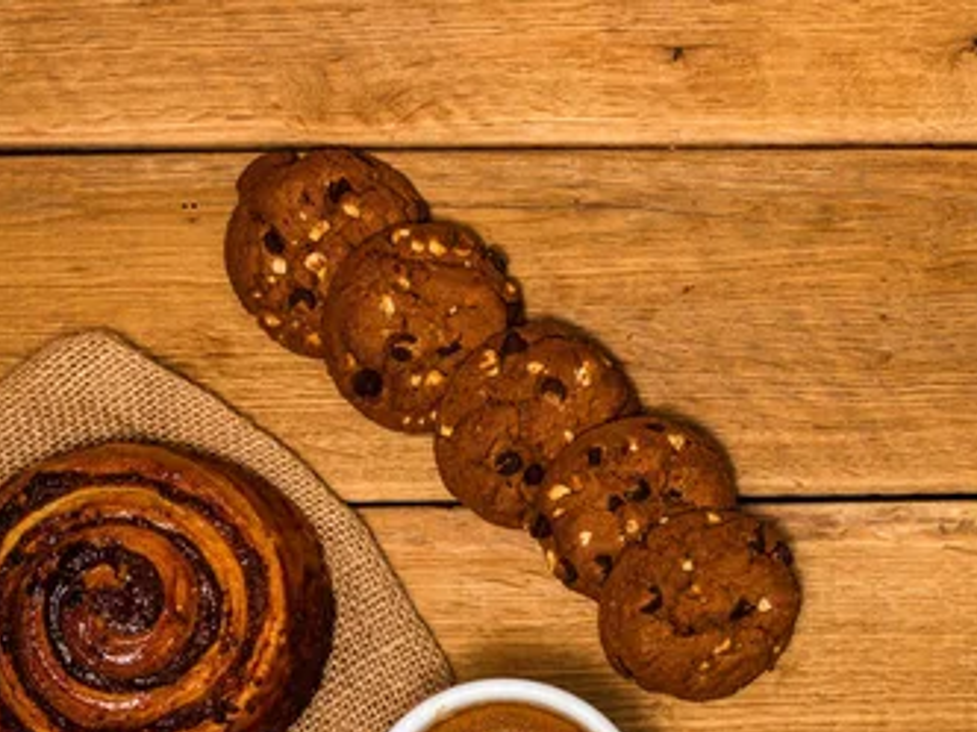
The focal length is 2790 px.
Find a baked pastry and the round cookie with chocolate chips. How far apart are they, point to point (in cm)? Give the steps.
Baked pastry: pixel (122, 645), depth ≈ 75.2 cm
Round cookie with chocolate chips: pixel (413, 318), depth ≈ 77.8 cm
Gap across the image ≈ 11.8 cm
Depth gap = 77.8 - 75.2 = 2.6 cm
Distance = sqrt(gap across the image^2 + depth gap^2) = sqrt(11.8^2 + 2.6^2) = 12.1 cm
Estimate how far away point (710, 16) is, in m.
0.831
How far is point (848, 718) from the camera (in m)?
0.830
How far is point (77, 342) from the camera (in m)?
0.810
